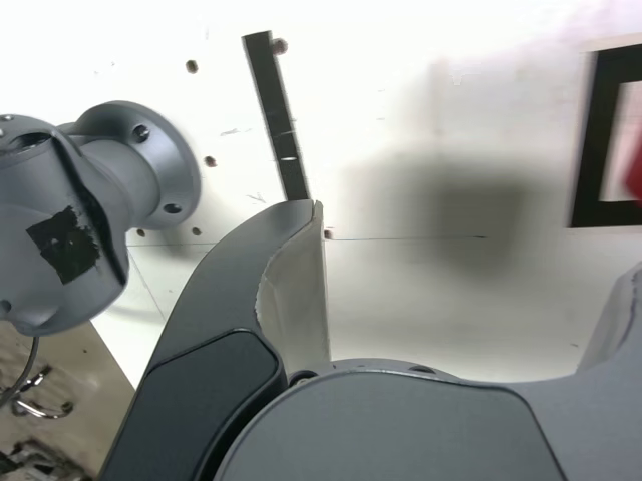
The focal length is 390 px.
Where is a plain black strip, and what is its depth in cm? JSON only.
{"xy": [266, 74], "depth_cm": 24.9}
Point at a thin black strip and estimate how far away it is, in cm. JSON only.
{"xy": [618, 65], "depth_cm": 20.2}
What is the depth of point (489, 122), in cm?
23.2
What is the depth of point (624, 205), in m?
0.238
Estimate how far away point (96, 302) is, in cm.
24.0
